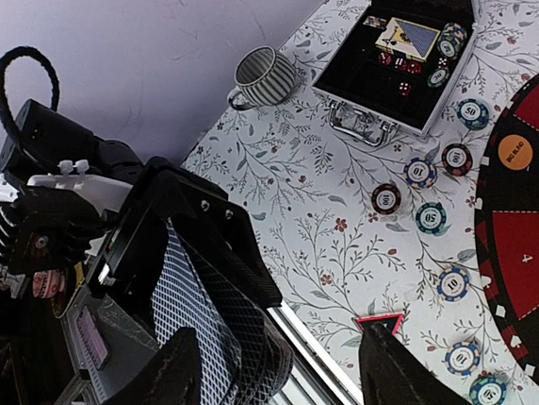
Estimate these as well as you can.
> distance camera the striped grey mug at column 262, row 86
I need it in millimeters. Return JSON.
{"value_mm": 519}
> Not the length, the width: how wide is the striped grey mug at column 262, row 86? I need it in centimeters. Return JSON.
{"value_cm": 12.6}
